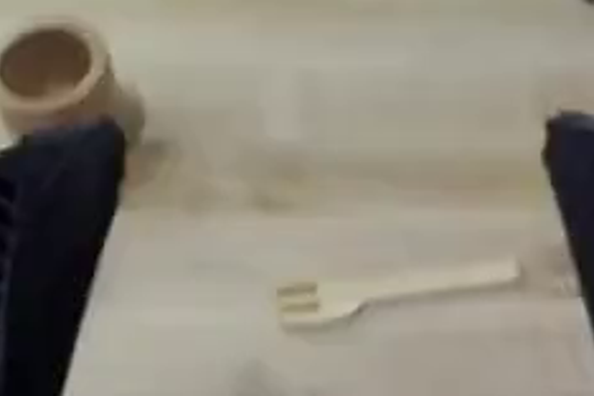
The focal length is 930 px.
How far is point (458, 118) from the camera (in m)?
0.488
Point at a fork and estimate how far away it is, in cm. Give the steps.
Pixel: (321, 303)
Edge pixels: (277, 308), (522, 279)
Apparent span = √((522 - 277)² + (308 - 279)²) = 247 px
True span ≈ 11.4 cm
Distance = focal length × true span / apparent span = 930 × 11.4 / 247 = 42.9 cm
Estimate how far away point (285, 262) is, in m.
0.437
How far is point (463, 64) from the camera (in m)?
0.511
